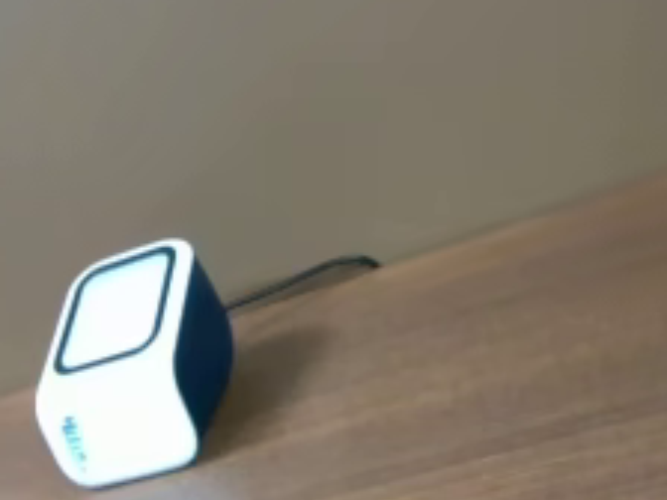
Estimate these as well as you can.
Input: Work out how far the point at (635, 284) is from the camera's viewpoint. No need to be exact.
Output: 0.49 metres
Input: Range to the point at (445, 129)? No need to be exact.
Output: 0.60 metres
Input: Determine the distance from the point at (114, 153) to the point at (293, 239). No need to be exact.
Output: 0.13 metres
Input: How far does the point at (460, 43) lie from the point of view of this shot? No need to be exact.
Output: 0.58 metres
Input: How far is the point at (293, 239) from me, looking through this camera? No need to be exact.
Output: 0.65 metres
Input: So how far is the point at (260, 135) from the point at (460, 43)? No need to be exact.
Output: 0.14 metres
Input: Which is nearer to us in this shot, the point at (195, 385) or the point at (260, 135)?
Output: The point at (195, 385)
